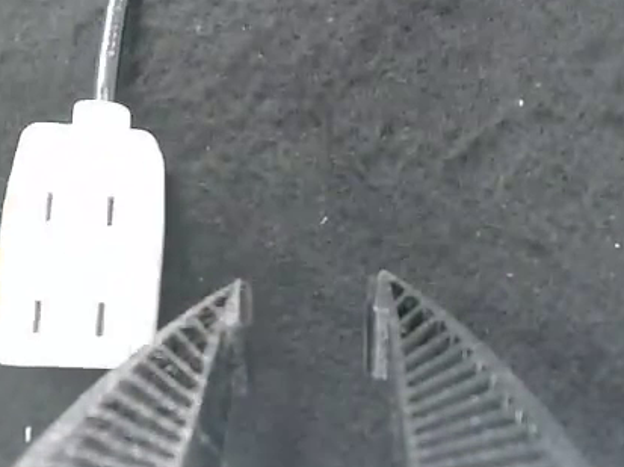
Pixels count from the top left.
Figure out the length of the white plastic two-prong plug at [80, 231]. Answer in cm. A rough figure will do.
Roughly 6 centimetres.
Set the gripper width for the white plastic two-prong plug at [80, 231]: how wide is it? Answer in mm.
Around 32 millimetres, I'd say.
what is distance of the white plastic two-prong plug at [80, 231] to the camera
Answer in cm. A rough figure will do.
Depth: 14 centimetres.
